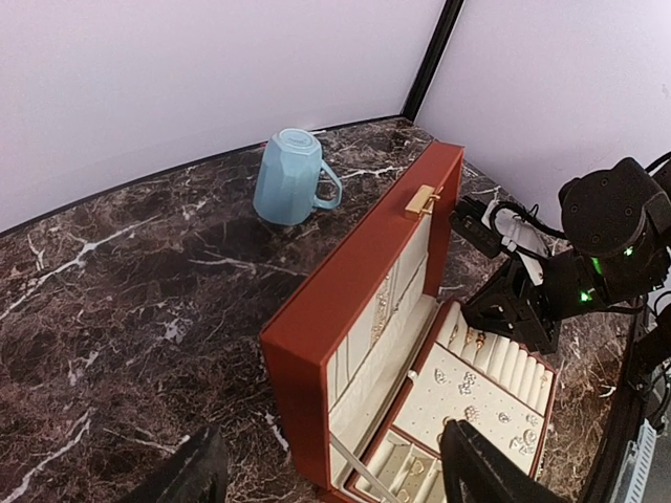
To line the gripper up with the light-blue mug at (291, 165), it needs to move 4.6 cm to the left.
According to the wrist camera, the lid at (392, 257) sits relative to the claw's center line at 1.6 cm up.
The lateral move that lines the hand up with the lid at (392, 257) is 2.9 cm to the right.
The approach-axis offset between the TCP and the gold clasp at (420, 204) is 12.8 cm.
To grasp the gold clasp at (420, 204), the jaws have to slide right.
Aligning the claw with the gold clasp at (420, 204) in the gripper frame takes 5.0 cm to the right and 3.2 cm up.
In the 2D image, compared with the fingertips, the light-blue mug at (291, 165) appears higher.
